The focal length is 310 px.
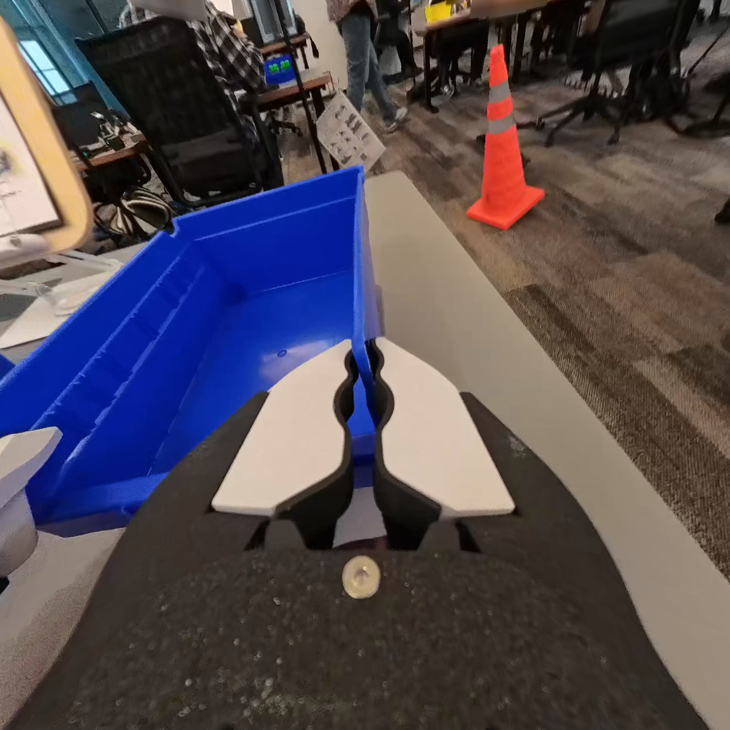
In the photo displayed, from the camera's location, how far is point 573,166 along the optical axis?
194.8cm

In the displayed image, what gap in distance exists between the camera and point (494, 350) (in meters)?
0.273

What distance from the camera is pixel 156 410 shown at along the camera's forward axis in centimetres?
24.7

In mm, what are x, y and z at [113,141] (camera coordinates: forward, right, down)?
(1822, -1498, -1329)

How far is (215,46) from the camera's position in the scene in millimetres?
1381

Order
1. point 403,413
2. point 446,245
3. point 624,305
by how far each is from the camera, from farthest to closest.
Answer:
point 624,305
point 446,245
point 403,413

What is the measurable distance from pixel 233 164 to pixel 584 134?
2436 millimetres

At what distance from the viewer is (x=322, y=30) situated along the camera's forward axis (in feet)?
15.045

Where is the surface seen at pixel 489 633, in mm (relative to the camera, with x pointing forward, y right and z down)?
(43, 18, 38)

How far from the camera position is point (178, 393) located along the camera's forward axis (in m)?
0.269

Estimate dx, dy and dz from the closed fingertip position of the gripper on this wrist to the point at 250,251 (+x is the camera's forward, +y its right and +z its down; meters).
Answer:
(0.204, -0.129, -0.119)

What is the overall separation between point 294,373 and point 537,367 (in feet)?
0.734

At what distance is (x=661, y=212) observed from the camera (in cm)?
146.5

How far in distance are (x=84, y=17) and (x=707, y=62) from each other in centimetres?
662.4

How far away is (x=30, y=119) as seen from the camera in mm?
315

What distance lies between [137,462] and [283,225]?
256 millimetres

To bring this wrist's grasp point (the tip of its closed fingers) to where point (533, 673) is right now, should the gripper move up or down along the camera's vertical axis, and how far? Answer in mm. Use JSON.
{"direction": "down", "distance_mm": 50}

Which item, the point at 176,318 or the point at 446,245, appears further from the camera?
the point at 446,245

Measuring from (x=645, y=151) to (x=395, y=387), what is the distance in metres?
2.811

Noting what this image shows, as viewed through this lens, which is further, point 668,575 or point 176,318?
point 176,318

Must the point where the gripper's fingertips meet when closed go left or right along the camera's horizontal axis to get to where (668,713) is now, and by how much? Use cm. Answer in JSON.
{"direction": "right", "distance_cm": 4.0}

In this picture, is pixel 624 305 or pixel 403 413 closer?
pixel 403 413

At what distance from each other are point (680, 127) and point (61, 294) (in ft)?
10.798

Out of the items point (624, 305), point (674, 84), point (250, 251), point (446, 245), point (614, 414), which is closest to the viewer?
point (250, 251)

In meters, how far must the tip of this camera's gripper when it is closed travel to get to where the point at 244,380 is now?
0.170

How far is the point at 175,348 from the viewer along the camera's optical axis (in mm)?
279

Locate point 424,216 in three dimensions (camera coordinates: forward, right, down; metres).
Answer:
(0.460, 0.090, -0.223)
